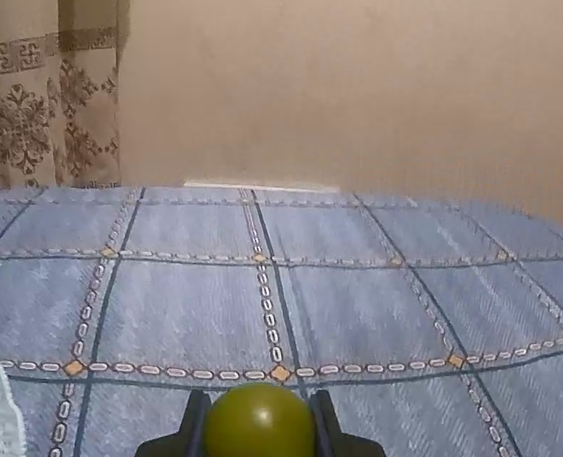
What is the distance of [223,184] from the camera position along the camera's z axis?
115.1cm

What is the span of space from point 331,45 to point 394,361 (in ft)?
3.003

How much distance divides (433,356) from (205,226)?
0.788 ft

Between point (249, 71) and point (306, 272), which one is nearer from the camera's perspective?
point (306, 272)

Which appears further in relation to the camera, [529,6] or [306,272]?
[529,6]

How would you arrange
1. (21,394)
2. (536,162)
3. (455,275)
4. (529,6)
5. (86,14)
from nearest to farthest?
(21,394)
(455,275)
(86,14)
(529,6)
(536,162)

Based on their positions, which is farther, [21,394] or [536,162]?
[536,162]

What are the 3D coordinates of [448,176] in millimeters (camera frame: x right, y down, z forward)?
(466, -156, 1178)

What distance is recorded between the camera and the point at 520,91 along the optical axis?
1.083m

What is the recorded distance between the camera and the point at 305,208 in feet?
1.604

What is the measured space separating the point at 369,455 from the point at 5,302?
29.2 cm

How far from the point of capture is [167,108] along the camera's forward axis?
1.053 m

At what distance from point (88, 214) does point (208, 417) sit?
14.24 inches

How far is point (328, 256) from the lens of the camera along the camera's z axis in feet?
1.285

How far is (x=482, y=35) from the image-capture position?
1018 millimetres

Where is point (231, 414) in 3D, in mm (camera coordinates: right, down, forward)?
(-12, 44, 98)

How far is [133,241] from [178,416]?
0.191 metres

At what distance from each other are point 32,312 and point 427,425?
10.67 inches

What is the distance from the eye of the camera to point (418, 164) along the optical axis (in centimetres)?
115.9

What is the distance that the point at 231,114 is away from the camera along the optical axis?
1073mm

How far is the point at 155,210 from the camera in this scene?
1.444 ft

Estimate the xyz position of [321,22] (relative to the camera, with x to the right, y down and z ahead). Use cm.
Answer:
(10.1, -50.4, 99.4)

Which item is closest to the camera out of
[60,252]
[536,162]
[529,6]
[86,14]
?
[60,252]
